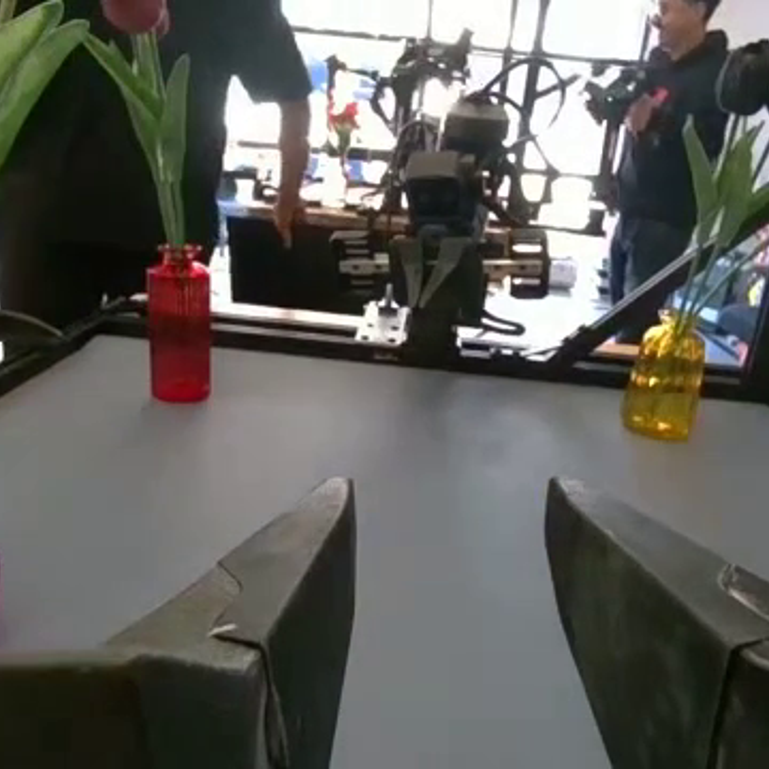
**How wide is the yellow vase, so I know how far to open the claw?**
Side to side, the width of the yellow vase is about 2.4 inches.

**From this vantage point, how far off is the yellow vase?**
Judging by eye, the yellow vase is 24.3 inches from the camera.

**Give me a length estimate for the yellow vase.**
The object referred to as the yellow vase is roughly 4.6 inches long.

